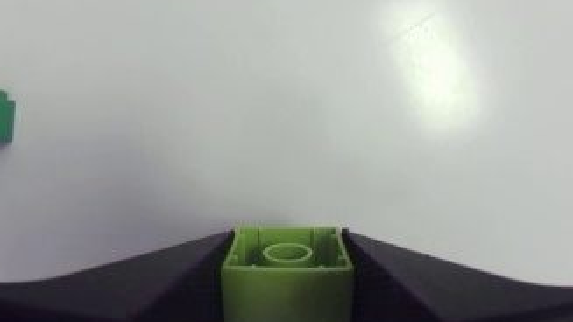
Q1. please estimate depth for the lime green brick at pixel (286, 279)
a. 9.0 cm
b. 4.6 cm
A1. a

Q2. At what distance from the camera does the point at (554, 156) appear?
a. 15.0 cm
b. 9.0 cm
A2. a

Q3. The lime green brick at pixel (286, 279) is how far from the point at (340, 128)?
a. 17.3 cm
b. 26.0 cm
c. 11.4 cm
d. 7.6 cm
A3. d

